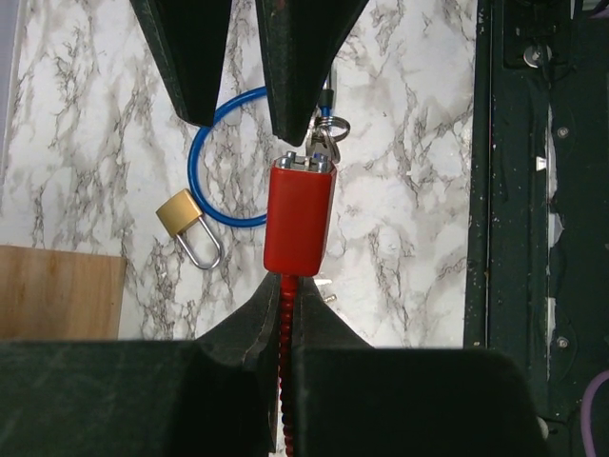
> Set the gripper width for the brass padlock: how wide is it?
1.9 in
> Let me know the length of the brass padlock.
4.4 in
